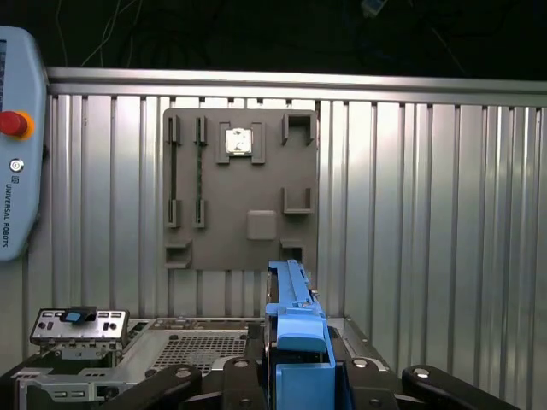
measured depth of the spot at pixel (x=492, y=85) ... 47.2 cm
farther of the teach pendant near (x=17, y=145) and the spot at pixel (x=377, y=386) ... the teach pendant near (x=17, y=145)
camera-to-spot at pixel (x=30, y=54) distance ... 42.0 cm
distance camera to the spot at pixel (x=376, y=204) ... 47.3 cm
